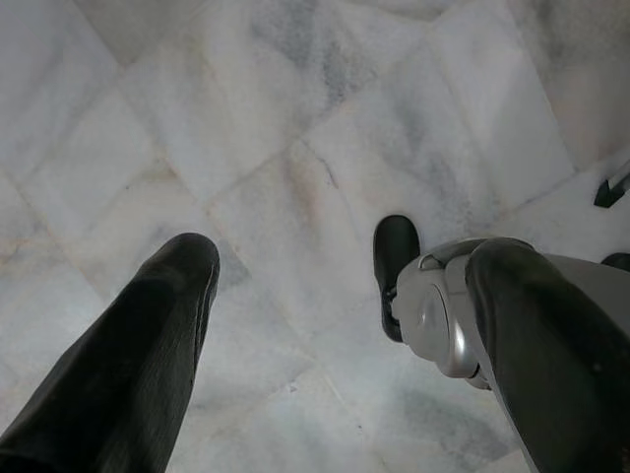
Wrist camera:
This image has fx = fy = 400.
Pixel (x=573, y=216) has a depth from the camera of 56.1 centimetres.
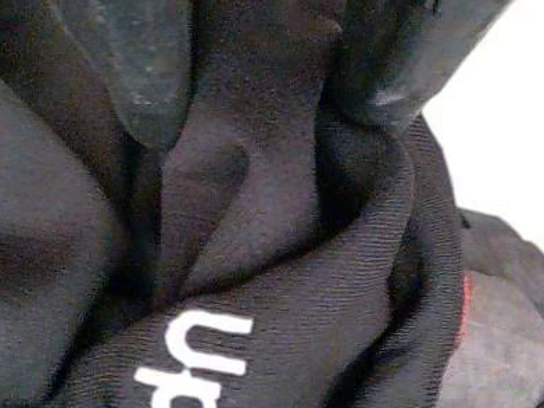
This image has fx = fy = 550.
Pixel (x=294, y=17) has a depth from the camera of 8.5 centimetres.
